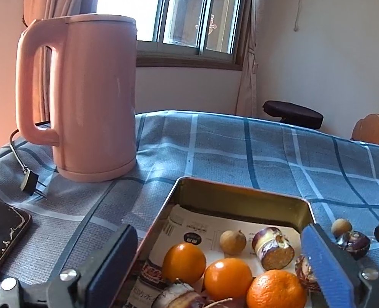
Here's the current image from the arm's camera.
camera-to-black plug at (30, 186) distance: 24.0 cm.
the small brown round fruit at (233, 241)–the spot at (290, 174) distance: 21.8 cm.
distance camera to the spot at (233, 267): 16.1 cm.
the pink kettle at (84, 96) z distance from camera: 27.7 cm.
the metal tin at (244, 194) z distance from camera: 24.9 cm.
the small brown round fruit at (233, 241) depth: 20.6 cm.
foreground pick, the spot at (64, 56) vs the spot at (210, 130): The spot at (64, 56).
